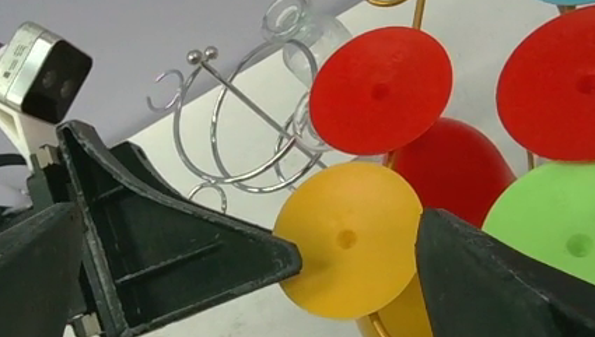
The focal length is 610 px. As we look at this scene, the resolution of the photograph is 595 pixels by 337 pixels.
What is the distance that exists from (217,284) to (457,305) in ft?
0.526

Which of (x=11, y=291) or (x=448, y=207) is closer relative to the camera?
(x=11, y=291)

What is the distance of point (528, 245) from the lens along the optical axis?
245mm

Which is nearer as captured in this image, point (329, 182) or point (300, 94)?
point (329, 182)

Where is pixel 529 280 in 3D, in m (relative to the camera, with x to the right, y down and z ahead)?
(0.036, 0.017, 0.098)

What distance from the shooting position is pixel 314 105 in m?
0.316

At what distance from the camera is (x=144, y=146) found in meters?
1.020

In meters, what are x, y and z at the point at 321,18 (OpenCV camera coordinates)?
(0.021, -0.138, 0.557)

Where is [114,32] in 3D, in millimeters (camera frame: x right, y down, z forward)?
(-270, -200, 868)

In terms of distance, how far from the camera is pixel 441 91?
0.287m

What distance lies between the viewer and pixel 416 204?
271mm

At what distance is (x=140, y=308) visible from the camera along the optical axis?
26.3 centimetres

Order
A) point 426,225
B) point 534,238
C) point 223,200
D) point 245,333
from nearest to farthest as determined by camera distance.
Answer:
point 426,225
point 534,238
point 245,333
point 223,200

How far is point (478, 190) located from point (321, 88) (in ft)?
0.341

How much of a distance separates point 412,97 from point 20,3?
0.696 m

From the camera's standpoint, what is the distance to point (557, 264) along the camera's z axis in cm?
23.5

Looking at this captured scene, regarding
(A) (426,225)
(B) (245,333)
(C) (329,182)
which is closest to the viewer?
(A) (426,225)

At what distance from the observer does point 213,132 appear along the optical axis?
904 mm

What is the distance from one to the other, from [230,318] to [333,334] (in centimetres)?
15.2

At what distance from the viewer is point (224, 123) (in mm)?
921

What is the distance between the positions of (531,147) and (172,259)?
160mm

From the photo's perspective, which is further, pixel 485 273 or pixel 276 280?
pixel 276 280

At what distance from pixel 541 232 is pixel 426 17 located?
58.4cm
